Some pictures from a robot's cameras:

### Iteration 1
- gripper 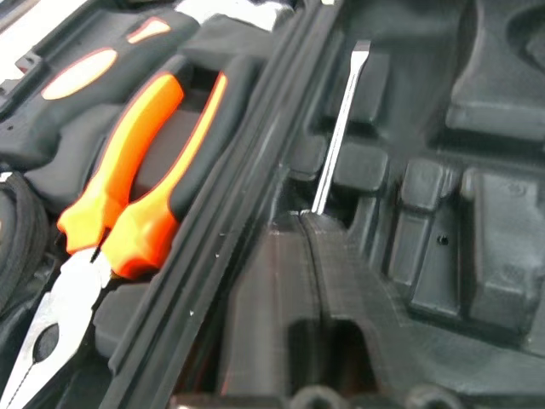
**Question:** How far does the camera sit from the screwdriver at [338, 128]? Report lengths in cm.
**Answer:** The camera is 13.3 centimetres from the screwdriver at [338, 128].

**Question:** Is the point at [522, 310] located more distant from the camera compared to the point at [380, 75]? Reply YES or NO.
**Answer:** NO

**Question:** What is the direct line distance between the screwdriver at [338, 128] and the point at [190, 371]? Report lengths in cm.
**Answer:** It comes to 9.9 centimetres.

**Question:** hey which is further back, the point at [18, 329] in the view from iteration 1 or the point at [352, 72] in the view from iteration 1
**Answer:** The point at [352, 72] in the view from iteration 1 is farther.

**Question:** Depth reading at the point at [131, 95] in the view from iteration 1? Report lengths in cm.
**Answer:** Somewhere near 15.1 centimetres.


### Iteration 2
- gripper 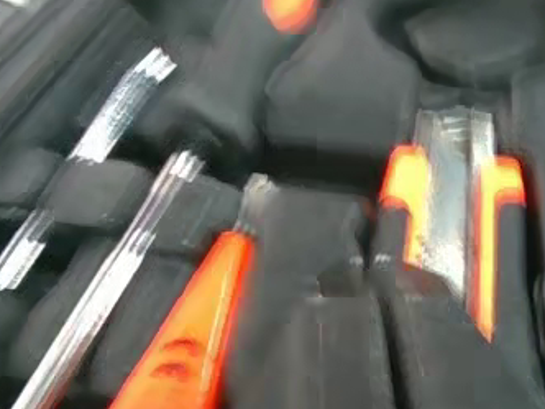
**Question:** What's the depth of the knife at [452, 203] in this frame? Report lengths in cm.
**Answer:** Depth: 12.8 centimetres.

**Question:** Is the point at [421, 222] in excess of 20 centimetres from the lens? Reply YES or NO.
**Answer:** NO

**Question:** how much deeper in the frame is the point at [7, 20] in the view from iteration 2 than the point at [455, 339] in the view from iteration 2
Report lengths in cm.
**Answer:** It's 11.9 centimetres deeper.

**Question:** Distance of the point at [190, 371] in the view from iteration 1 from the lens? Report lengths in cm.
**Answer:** 8.9 centimetres, roughly.

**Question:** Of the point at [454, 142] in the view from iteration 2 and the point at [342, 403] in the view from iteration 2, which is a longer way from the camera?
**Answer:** The point at [454, 142] in the view from iteration 2, by depth.

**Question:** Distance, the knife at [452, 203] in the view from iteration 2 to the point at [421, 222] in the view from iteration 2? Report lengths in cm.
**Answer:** 1.2 centimetres

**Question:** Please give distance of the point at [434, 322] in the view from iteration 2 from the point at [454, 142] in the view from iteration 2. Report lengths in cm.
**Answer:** Roughly 7.8 centimetres.

